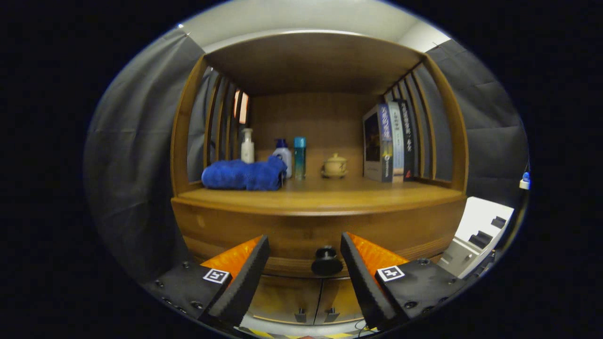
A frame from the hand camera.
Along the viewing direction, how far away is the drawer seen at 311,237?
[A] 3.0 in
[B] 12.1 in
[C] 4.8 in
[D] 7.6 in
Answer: D
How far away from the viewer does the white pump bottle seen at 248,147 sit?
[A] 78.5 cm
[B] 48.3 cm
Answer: B
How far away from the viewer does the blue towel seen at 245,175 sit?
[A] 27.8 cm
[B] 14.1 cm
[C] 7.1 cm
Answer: A
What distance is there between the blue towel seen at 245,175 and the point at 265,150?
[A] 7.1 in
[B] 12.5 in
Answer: B
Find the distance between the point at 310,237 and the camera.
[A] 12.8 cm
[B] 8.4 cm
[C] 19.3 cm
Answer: C
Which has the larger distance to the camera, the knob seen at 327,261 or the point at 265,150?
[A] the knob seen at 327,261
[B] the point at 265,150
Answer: B
